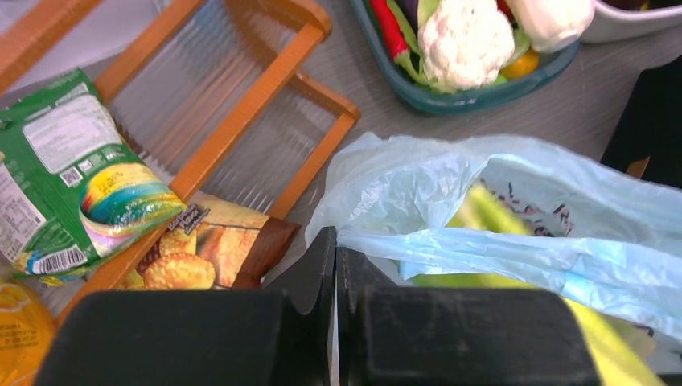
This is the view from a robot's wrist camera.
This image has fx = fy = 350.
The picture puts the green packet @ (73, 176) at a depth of 26.2 cm.
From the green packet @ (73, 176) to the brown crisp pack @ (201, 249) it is 12.2 cm.
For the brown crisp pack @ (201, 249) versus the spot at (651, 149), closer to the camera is the brown crisp pack @ (201, 249).
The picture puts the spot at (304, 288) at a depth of 8.3 cm.
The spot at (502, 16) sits 38.9 cm from the camera.
